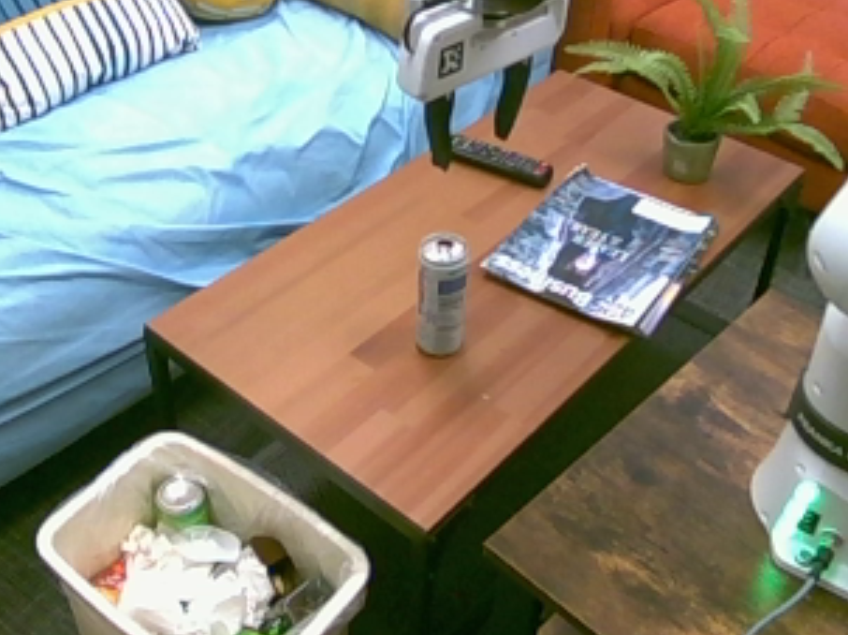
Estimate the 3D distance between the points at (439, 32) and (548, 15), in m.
0.15
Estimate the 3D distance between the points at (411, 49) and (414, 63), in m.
0.01
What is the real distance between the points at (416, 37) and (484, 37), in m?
0.08
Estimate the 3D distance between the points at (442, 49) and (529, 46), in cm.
12.6
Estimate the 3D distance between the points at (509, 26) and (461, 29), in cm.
7.1
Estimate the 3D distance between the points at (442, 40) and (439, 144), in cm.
13.2
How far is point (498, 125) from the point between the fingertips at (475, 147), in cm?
4.1
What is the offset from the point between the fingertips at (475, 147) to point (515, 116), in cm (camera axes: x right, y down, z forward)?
4.0, -3.2, 0.4
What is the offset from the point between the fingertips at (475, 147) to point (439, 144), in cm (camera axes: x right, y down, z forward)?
-4.0, -0.1, -4.1
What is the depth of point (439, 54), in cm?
99.7
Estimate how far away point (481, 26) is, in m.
1.02
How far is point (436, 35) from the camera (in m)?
0.98
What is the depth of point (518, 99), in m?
1.12
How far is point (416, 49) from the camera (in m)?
0.99
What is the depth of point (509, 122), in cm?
113.7
